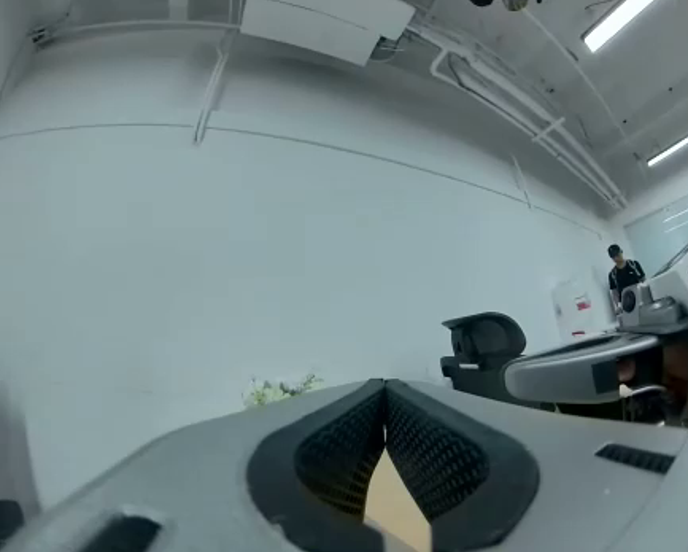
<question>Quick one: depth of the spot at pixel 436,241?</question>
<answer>1.25 m.</answer>
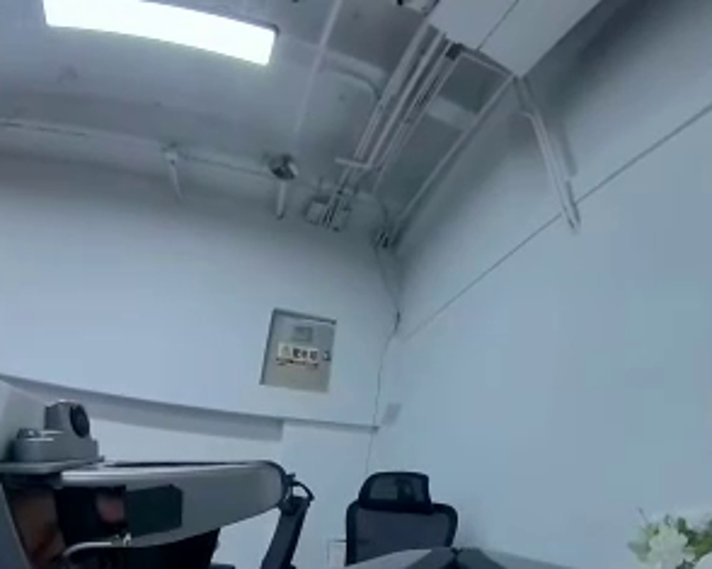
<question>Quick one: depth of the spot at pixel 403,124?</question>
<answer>2.27 m.</answer>
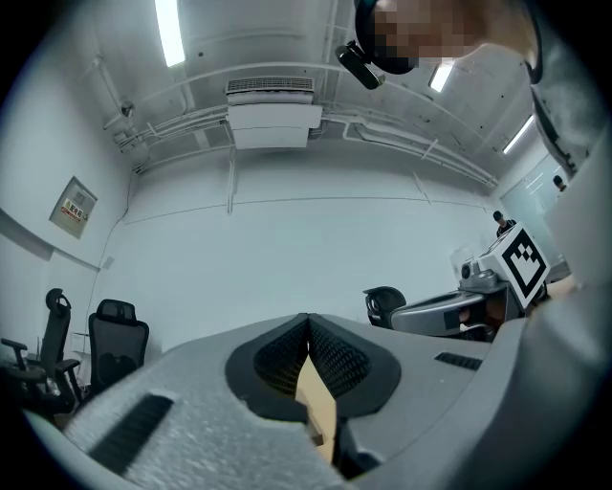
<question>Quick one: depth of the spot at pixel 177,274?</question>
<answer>1.03 m.</answer>
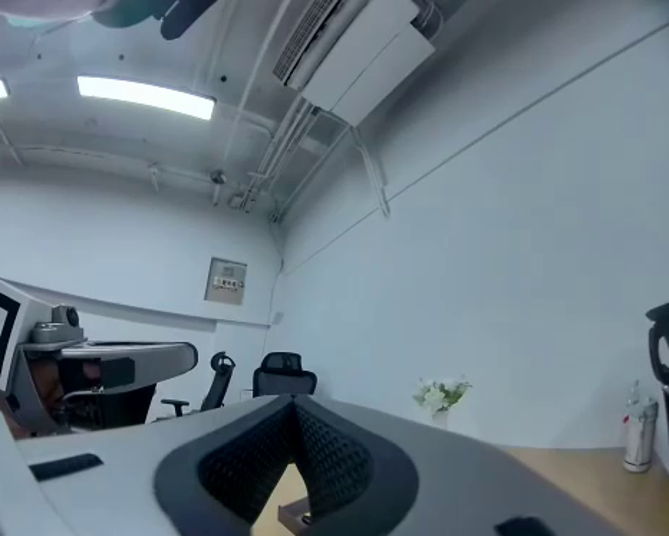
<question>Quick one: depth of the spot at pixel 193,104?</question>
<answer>1.28 m.</answer>
